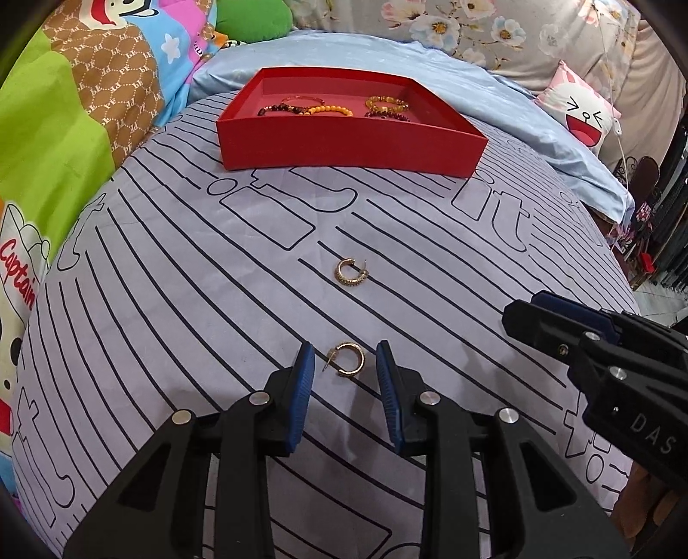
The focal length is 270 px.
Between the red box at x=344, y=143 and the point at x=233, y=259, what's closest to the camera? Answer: It looks like the point at x=233, y=259 is nearer.
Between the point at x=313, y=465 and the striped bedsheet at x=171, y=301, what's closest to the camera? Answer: It looks like the point at x=313, y=465 is nearer.
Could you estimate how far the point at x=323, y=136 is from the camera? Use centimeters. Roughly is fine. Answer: Somewhere near 19 centimeters.
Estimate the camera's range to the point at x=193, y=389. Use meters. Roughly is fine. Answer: Close to 0.11 meters.
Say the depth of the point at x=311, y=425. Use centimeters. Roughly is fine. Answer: The camera is 11 centimeters from the point at x=311, y=425.
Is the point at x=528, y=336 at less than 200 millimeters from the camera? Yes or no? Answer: Yes.
